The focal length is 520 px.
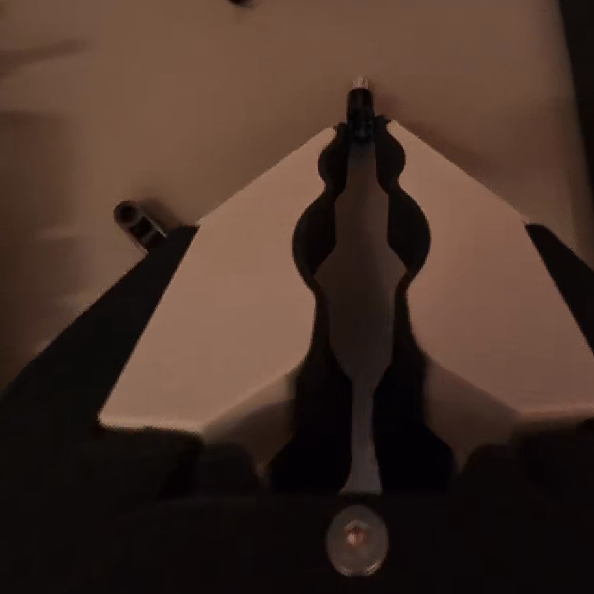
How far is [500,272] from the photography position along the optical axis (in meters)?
0.08

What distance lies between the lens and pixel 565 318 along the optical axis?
7.5cm

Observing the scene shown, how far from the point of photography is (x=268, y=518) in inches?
2.30

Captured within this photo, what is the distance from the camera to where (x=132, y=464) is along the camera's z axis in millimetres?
69

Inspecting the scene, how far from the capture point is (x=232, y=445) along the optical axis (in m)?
0.07

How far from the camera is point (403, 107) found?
0.15m

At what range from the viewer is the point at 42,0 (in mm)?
148

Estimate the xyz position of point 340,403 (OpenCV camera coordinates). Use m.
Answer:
(0.014, 0.028, 0.156)

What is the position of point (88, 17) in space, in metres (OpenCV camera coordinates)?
(-0.061, -0.082, 0.149)

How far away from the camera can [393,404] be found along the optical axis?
156 mm

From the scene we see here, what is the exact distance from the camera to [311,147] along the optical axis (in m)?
0.12

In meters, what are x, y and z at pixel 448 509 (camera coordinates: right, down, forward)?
(0.016, 0.020, 0.057)
